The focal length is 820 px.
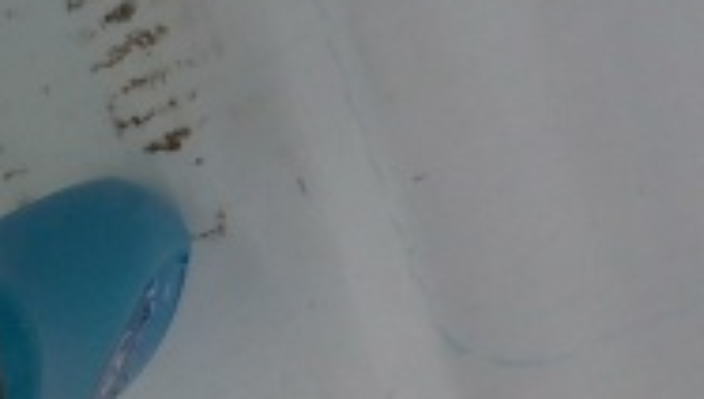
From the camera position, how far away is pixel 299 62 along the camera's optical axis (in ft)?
0.894

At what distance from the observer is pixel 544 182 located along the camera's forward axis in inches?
10.96

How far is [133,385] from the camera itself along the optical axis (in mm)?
283

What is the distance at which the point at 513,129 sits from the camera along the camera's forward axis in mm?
276

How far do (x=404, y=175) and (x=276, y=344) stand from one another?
2.88 inches

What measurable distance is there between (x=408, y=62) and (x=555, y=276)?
0.289 ft

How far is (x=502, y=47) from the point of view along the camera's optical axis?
27.3 cm

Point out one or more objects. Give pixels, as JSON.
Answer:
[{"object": "bottle", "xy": [62, 306]}]

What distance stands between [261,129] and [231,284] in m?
0.054

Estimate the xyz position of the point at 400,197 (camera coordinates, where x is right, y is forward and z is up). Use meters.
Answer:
(0.016, 0.278, 0.000)

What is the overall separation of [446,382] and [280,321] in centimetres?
6.1

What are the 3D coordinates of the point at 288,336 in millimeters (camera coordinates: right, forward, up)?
(-22, 282, -48)

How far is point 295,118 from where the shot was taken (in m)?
0.275

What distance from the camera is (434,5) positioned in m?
0.272

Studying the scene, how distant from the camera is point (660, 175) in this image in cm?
27.9
